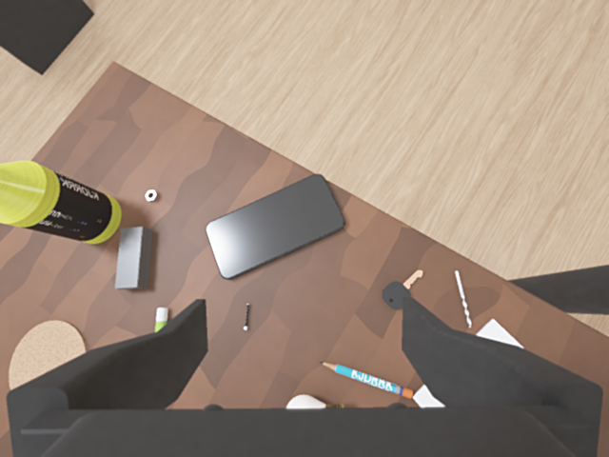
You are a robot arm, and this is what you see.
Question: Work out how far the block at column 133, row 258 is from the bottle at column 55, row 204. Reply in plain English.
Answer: I'd say 9 centimeters.

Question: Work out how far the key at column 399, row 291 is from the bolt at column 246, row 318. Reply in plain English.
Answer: I'd say 16 centimeters.

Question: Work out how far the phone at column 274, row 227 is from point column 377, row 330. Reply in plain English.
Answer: I'd say 15 centimeters.

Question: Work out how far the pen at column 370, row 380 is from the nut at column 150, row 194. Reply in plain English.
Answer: I'd say 33 centimeters.

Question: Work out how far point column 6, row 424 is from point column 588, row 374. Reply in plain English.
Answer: I'd say 60 centimeters.

